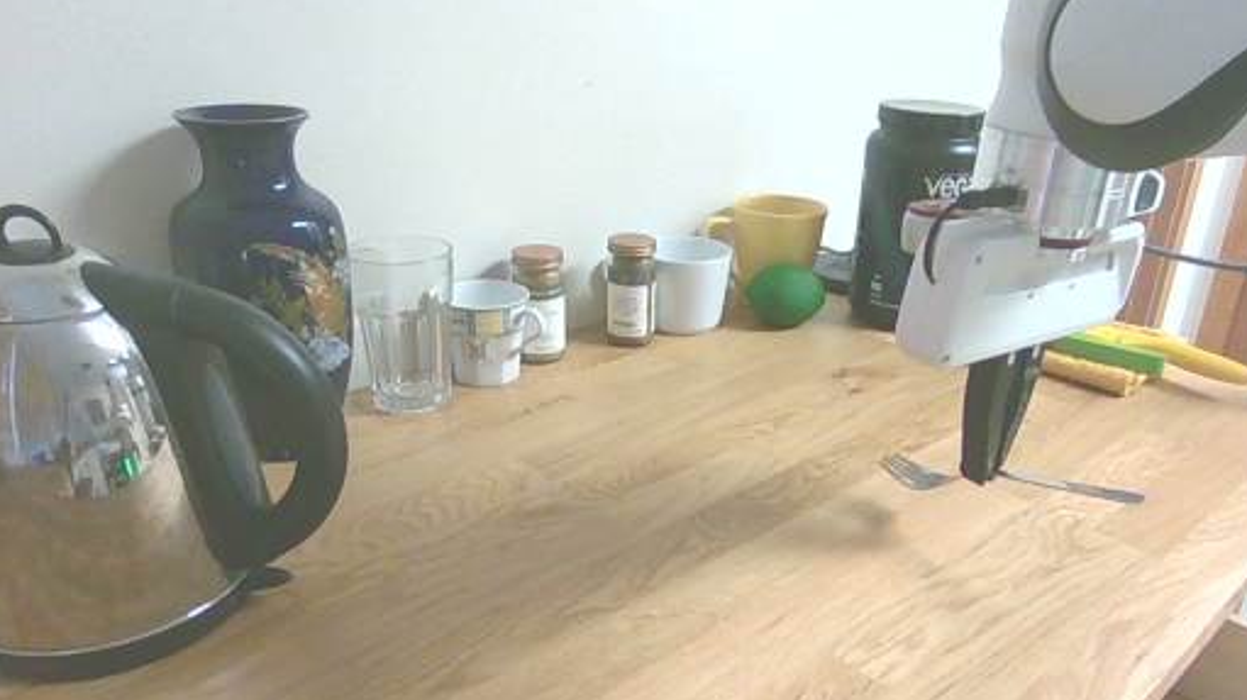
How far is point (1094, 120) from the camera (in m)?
0.41
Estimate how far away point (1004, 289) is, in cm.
54.1
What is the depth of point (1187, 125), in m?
0.39
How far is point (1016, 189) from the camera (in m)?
0.53
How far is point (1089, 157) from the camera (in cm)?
43.1
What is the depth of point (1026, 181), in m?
0.53
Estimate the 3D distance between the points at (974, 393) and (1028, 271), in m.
0.09
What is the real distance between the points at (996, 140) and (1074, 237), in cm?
7.3
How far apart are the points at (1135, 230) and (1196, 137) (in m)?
0.22
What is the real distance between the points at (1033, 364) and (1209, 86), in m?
0.25
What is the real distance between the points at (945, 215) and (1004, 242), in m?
0.04
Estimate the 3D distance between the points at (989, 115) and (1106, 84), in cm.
15.5
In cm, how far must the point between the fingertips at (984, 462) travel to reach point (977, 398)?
5.2
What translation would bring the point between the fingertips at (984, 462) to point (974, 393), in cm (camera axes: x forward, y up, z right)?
-2.6, 4.5, -1.4
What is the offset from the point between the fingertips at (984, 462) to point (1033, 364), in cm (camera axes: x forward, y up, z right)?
-3.0, 6.4, 2.2
